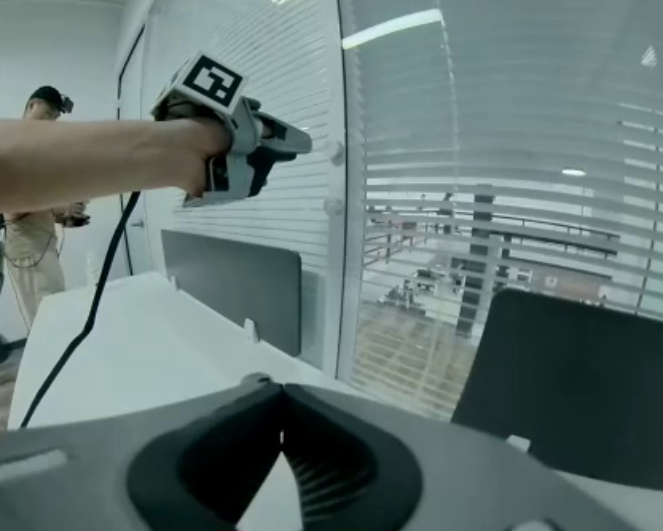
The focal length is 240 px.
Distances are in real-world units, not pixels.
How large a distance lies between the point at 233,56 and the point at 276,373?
764 mm

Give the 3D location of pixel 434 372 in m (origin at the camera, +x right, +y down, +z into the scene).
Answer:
(0.163, 0.163, 0.353)

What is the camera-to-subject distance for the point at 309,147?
305mm

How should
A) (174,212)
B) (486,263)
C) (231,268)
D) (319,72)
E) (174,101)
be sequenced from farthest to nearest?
(174,212)
(231,268)
(319,72)
(486,263)
(174,101)

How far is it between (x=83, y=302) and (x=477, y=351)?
117.3cm

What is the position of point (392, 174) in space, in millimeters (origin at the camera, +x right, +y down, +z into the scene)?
(93, -132, 344)

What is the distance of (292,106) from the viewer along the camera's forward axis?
15.94 inches

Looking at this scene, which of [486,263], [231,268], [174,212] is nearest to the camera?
[486,263]

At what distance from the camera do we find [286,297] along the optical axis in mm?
463

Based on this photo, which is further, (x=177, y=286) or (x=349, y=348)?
(x=177, y=286)

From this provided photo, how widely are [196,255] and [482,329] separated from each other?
719 mm

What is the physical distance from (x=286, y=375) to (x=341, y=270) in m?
0.232

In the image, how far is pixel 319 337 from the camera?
463mm

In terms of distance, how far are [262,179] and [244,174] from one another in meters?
0.055

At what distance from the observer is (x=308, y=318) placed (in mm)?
468

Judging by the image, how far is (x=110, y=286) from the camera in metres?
0.794

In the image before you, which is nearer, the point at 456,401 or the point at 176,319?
the point at 456,401

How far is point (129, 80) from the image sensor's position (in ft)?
3.431

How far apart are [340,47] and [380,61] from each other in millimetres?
74

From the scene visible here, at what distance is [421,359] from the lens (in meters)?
0.363

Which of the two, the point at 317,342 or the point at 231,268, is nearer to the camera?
the point at 317,342

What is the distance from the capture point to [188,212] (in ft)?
2.321

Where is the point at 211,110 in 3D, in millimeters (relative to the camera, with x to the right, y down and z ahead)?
(-111, -153, 190)
